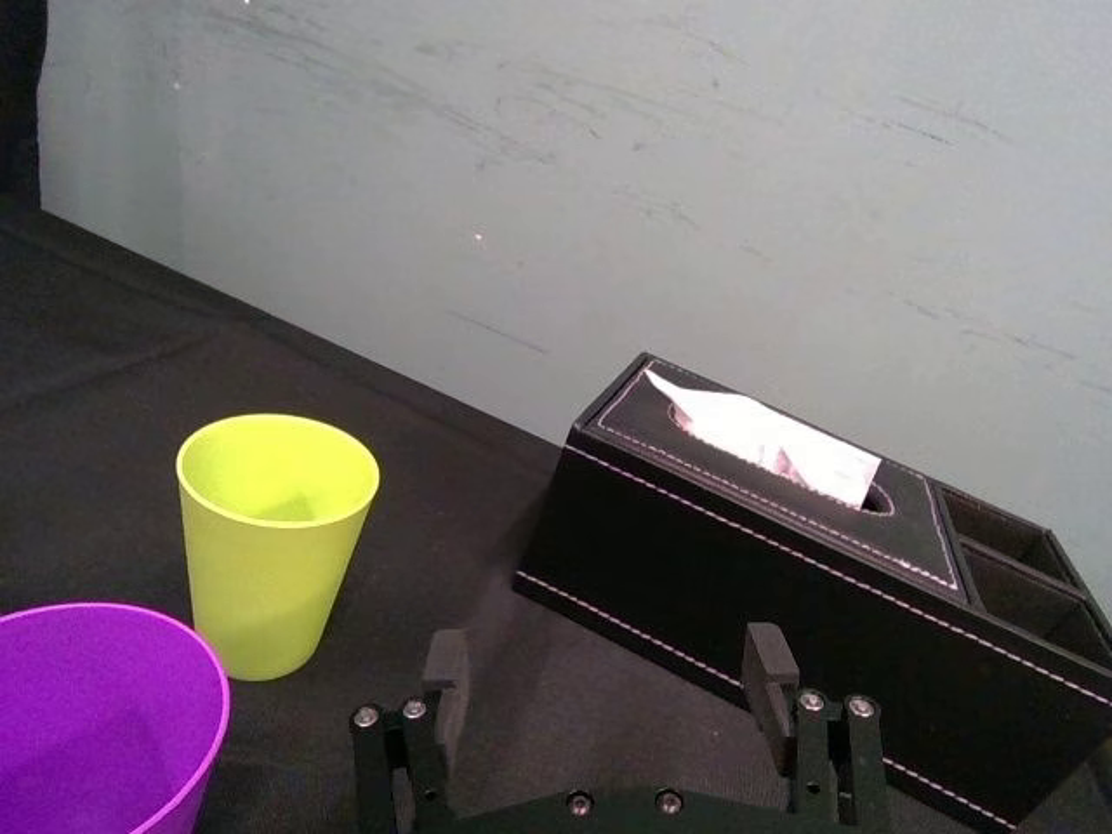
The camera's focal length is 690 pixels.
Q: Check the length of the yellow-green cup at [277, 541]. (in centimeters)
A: 9.5 cm.
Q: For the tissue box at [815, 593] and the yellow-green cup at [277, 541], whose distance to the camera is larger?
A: The tissue box.
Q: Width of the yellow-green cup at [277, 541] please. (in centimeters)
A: 5.7 cm.
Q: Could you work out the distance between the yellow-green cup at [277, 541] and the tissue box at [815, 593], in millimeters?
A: 205 mm.
